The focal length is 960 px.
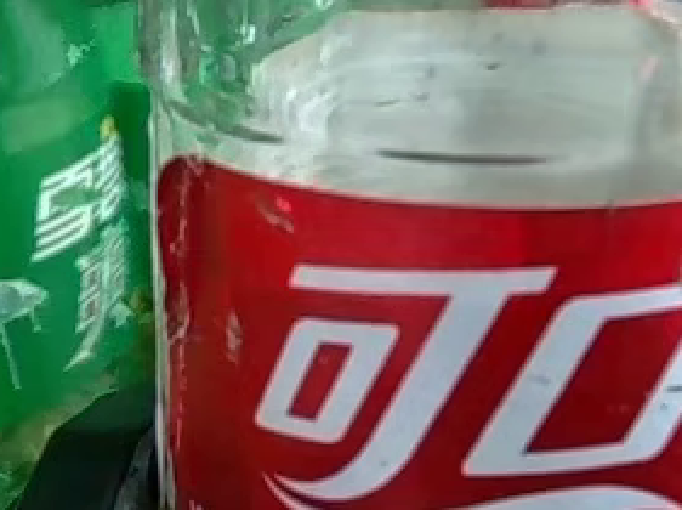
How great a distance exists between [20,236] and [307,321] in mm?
51

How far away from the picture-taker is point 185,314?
0.066 meters

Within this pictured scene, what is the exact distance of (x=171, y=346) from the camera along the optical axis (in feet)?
0.228

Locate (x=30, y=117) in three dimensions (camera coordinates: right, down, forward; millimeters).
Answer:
(-31, -14, 99)

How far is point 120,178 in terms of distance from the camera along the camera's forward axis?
0.109 m

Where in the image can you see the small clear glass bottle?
(513, 353)

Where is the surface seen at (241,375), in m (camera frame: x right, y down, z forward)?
(-0.006, 0.008, 0.061)

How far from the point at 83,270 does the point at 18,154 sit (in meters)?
0.014

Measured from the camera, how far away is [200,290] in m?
0.064

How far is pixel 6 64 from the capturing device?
9.7 cm

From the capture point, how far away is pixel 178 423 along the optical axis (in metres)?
0.068

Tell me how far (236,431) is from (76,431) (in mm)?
37

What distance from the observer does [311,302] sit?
5.8 centimetres

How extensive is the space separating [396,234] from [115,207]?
60mm

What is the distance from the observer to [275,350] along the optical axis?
59 mm
